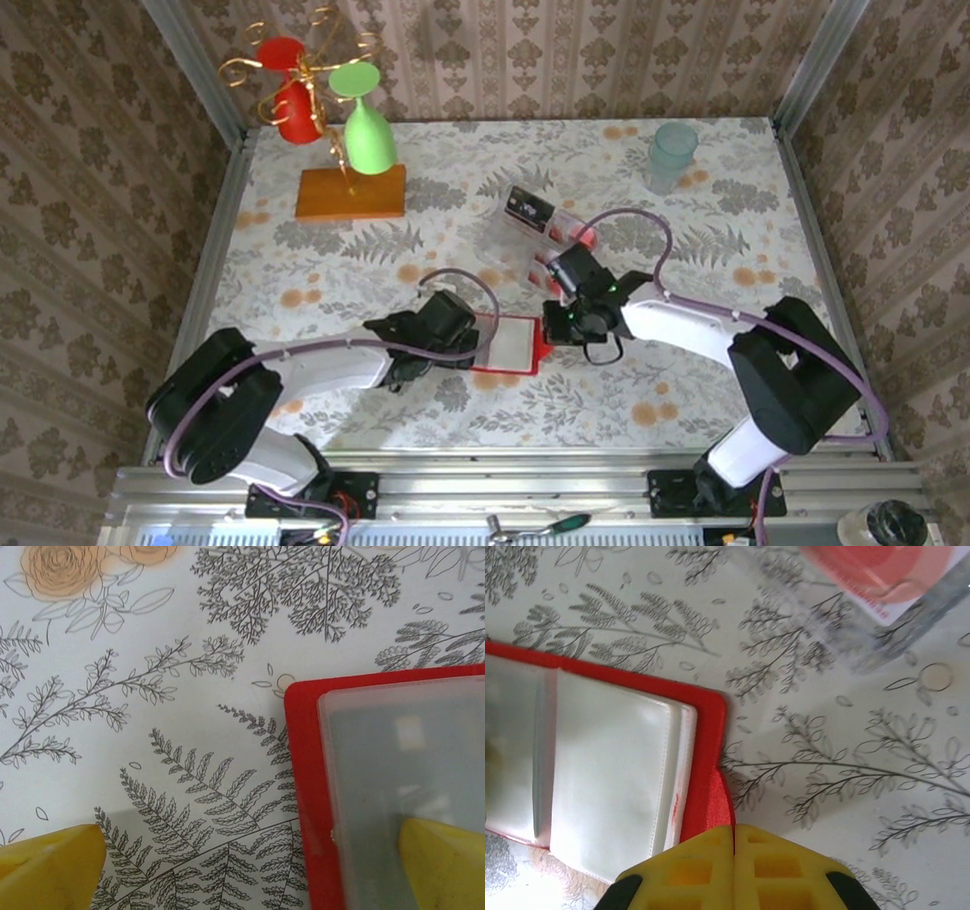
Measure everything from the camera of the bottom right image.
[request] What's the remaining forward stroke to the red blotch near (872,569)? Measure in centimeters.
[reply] 3.5
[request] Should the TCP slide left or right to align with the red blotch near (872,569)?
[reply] right
